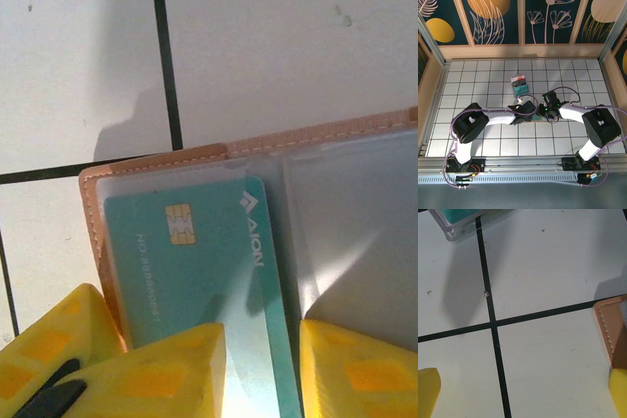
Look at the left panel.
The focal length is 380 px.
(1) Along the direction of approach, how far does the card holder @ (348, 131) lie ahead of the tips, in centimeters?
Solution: 1.7 cm
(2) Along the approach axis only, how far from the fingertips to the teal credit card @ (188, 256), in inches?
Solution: 0.6 in
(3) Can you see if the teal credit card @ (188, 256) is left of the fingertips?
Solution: Yep
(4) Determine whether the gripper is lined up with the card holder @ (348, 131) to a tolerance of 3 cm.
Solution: Nope
